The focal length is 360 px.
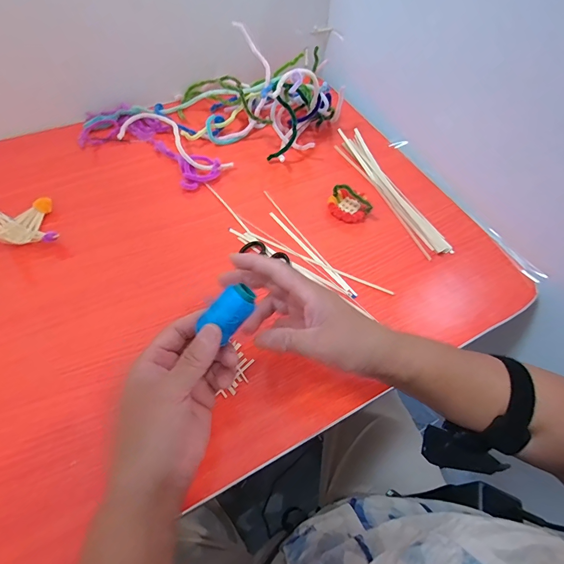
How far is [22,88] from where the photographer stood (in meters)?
0.55

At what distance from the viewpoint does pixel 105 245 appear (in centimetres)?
46.6

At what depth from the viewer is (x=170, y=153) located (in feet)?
1.81

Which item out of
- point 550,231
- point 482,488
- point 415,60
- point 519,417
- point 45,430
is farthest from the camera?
point 415,60

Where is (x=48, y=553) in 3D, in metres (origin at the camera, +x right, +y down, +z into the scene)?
(-0.189, 0.221, 0.294)

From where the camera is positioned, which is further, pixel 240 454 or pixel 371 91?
pixel 371 91

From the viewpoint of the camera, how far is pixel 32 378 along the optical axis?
37.2cm

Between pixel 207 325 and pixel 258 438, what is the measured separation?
15.0 cm

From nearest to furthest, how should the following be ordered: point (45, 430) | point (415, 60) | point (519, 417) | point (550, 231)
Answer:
point (519, 417) < point (45, 430) < point (550, 231) < point (415, 60)

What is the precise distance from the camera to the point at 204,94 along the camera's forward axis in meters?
0.61

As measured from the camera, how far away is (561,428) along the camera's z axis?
0.991 ft

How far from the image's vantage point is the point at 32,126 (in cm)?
57.5

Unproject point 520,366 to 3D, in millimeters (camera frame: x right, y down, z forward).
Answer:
(217, 77, 329)

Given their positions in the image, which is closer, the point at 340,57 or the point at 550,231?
the point at 550,231

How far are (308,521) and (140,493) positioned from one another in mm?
187

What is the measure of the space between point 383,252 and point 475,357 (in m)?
0.20

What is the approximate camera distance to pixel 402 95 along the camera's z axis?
0.66 meters

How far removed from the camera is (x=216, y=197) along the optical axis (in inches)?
20.44

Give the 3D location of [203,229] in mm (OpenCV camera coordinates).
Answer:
(-106, -71, 490)

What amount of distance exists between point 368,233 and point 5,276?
1.526 ft

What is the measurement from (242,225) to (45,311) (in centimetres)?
25.5

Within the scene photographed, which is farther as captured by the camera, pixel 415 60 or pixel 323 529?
pixel 415 60

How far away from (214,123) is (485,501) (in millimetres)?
617
